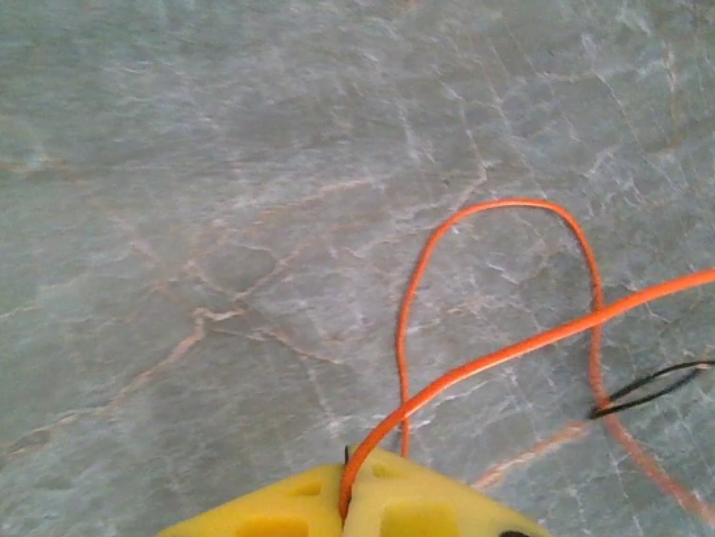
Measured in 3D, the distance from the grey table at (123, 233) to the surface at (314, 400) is 7.7cm.
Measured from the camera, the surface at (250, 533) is 6.5cm away.
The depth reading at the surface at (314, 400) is 16.0cm.
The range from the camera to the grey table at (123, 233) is 15.1cm.
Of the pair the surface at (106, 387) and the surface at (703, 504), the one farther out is the surface at (703, 504).
